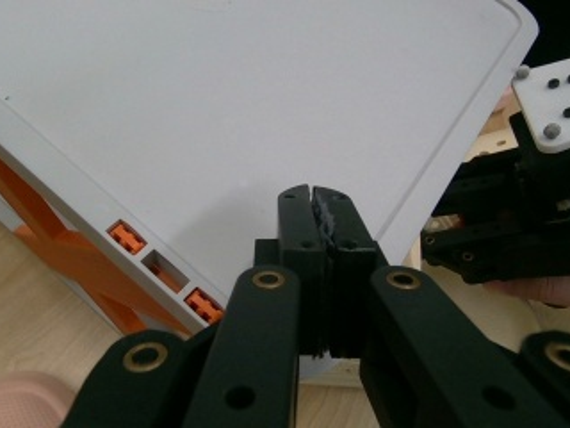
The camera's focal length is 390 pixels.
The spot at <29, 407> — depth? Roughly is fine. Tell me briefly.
Maybe 20 cm.

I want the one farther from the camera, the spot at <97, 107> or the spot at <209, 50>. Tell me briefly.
the spot at <209, 50>

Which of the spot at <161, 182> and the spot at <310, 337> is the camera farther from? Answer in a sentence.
The more distant is the spot at <161, 182>.

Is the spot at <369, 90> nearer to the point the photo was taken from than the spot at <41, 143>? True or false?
False

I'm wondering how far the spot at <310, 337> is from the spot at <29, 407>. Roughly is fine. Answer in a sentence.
It comes to 21 cm.

